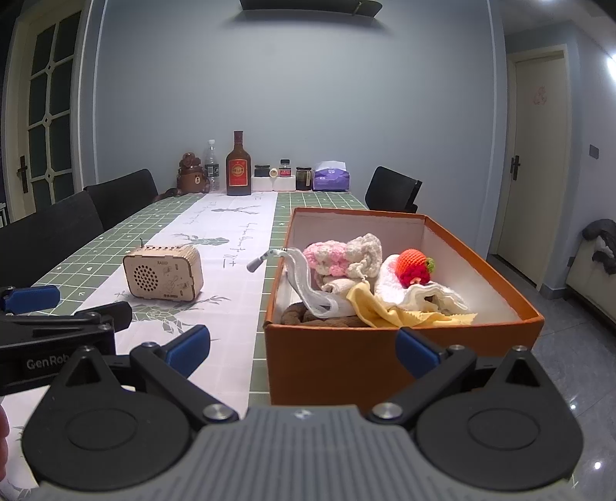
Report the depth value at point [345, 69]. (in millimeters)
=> 1056 mm.
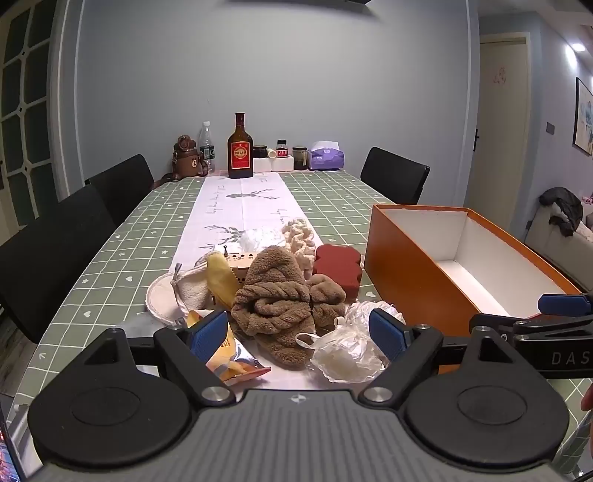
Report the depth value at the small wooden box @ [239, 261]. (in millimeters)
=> 349 mm.
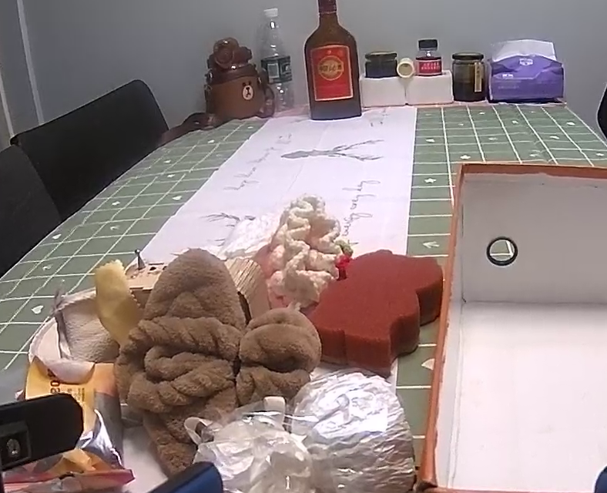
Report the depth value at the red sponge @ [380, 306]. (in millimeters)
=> 399 mm.
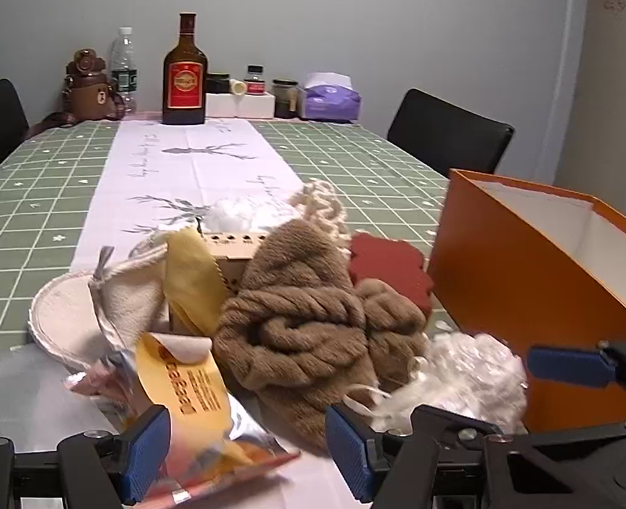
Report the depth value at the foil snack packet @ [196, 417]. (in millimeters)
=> 208 mm.
